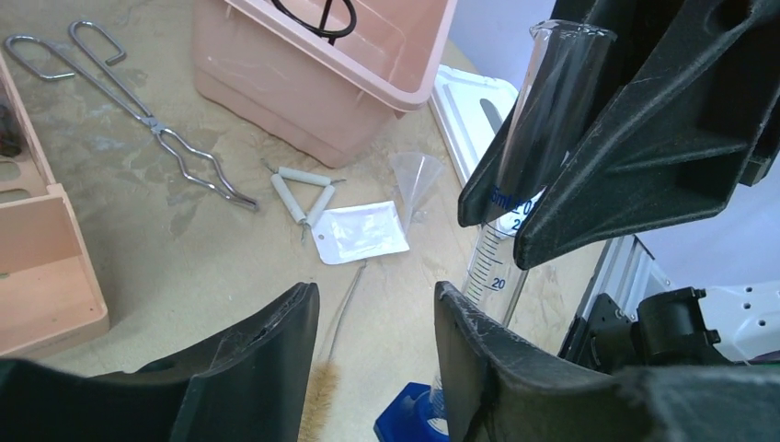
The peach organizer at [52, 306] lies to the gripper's left.
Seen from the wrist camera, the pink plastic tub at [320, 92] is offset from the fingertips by 2.2 inches left.
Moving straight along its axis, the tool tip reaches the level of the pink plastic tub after 9.0 inches.
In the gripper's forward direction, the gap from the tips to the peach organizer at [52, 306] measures 2.1 inches.
